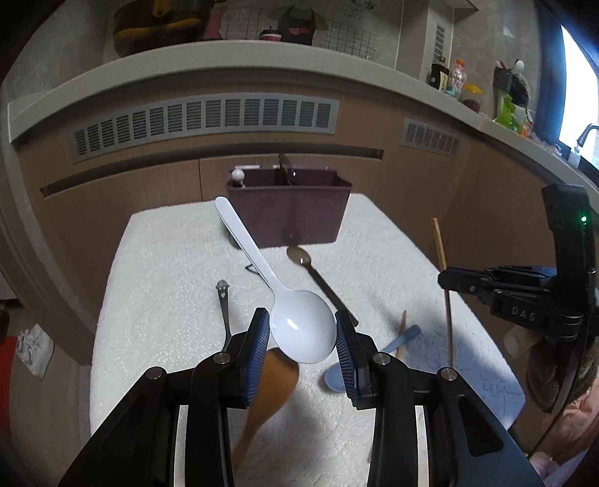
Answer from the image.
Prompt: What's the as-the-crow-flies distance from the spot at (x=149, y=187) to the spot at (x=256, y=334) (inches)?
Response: 17.9 inches.

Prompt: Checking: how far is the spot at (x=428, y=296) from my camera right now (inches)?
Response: 12.5 inches.

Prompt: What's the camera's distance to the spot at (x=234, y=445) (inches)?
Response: 5.8 inches.

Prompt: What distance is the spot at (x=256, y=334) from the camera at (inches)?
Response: 3.9 inches.

